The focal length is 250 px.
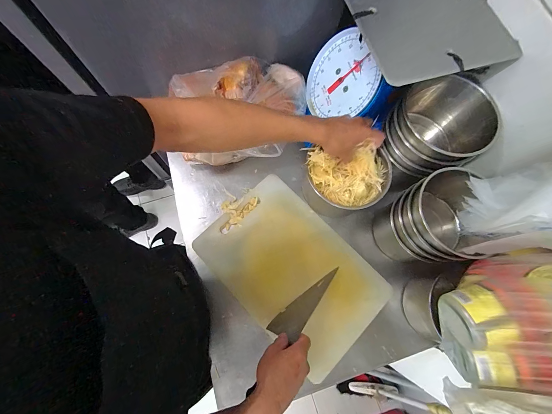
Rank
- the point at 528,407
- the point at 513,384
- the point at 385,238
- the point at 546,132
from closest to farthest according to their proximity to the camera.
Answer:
the point at 528,407 → the point at 513,384 → the point at 546,132 → the point at 385,238

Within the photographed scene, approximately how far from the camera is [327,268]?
1.750ft

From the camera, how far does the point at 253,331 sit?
0.512 m

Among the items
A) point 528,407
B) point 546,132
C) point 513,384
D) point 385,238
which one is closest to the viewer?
point 528,407

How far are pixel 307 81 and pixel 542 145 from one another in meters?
0.473

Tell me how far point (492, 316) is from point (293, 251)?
34.8 cm

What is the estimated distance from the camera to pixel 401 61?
0.392 metres

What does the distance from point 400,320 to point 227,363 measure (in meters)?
0.400

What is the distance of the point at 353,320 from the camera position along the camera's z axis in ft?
1.710

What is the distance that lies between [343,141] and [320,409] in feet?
4.718

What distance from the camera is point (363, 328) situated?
523 millimetres

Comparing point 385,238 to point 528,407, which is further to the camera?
point 385,238

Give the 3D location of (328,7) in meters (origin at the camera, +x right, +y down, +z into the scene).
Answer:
(0.121, -0.464, 0.568)

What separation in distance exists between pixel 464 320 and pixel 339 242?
0.277 m

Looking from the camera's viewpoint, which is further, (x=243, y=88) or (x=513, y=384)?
(x=243, y=88)

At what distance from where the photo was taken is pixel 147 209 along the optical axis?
143.5 centimetres

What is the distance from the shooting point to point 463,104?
46.3cm

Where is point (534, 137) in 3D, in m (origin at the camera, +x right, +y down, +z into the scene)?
(0.440, -0.118, 0.416)

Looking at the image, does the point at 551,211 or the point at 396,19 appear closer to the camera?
the point at 551,211

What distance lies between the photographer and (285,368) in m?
0.370

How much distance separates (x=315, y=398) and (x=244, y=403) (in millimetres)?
1246

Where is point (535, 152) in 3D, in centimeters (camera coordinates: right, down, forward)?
(44.3, -9.3, 41.9)

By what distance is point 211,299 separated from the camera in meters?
0.536
